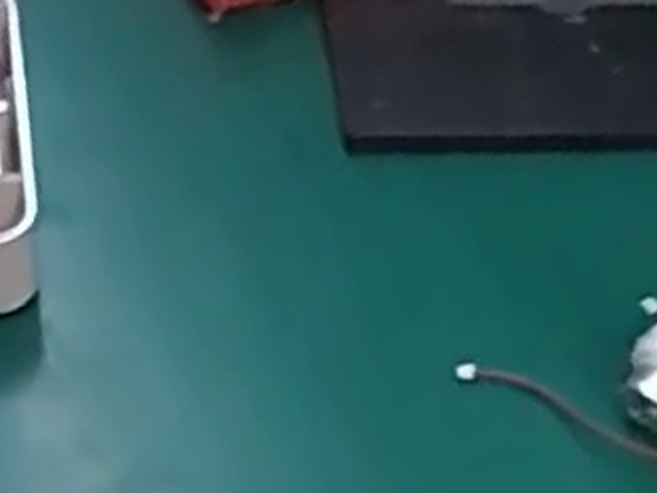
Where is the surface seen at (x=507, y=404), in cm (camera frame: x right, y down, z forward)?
(5.9, 5.2, 46.4)

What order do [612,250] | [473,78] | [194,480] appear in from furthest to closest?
[473,78]
[612,250]
[194,480]

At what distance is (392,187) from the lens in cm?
51.9

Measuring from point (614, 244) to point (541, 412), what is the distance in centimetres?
7.1

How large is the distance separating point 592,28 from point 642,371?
0.184 m

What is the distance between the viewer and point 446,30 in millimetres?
559

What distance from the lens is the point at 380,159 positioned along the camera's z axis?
527 millimetres

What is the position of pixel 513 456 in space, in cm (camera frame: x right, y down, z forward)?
(5.9, 6.7, 45.3)

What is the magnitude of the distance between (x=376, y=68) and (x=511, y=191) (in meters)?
0.075

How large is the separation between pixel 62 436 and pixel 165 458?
37mm

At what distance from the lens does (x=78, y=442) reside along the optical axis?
45.0 cm

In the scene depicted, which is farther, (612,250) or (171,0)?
(171,0)

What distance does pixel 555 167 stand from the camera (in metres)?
0.527

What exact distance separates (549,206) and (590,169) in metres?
0.030

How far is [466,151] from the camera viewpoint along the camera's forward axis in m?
0.530

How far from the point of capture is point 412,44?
55.3 cm

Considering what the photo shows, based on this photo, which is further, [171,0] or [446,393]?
[171,0]

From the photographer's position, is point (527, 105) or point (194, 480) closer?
point (194, 480)

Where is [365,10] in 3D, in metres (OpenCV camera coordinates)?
(0.015, -0.096, 0.563)

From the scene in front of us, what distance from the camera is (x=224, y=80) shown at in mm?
554

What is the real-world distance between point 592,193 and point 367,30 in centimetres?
11.2

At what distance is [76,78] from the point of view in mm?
559

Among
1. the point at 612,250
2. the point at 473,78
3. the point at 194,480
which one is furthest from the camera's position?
the point at 473,78
